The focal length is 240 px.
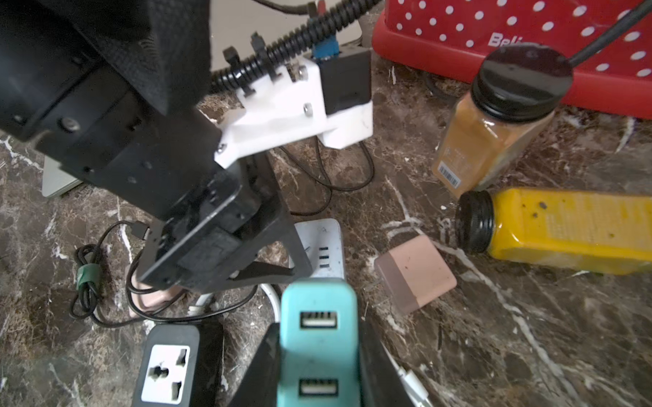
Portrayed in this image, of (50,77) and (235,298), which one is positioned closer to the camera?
(50,77)

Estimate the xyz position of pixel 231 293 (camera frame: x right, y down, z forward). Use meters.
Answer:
(-0.087, 0.077, 0.225)

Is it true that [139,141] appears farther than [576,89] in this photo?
No

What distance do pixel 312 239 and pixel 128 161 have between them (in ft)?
0.426

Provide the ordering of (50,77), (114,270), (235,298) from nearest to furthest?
(50,77), (235,298), (114,270)

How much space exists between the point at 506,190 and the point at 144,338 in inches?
12.86

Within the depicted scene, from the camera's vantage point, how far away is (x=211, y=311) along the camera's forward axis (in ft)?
0.732

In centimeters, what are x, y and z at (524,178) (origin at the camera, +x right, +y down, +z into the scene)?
(17.2, -2.0, 21.5)

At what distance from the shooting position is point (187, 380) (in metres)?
0.177

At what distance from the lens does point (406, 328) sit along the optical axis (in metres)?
0.192

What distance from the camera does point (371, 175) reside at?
23.8 centimetres

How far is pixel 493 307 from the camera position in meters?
0.187

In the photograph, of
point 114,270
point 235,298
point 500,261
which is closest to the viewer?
point 500,261

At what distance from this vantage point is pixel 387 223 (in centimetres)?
22.3

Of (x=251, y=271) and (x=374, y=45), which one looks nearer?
(x=251, y=271)

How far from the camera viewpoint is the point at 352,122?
12.5 cm

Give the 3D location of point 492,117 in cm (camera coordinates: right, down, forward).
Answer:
(9.3, -4.5, 13.7)

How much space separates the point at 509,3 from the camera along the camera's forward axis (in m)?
0.183

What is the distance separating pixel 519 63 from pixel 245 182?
0.506ft

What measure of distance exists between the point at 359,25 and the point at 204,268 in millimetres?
318

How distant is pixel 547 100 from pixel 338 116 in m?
0.103

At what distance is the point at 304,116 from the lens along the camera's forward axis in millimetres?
117

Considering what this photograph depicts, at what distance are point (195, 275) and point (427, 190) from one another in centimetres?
19.6
